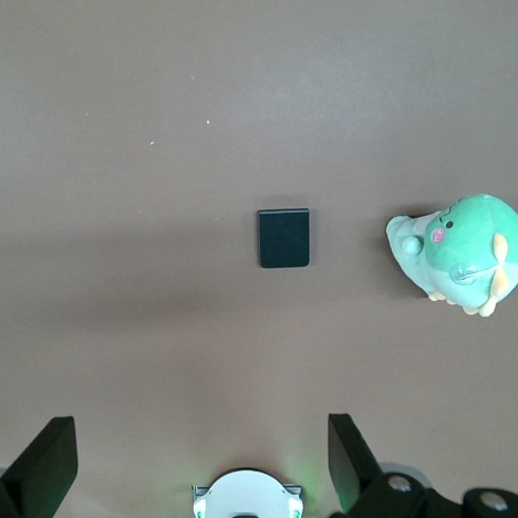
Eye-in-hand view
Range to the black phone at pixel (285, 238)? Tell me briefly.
I'd say 611 millimetres.
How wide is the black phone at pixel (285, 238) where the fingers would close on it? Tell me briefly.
It measures about 72 millimetres.
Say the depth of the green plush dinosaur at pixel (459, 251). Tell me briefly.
Close to 449 millimetres.
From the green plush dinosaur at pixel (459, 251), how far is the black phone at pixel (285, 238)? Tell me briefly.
roughly 232 millimetres
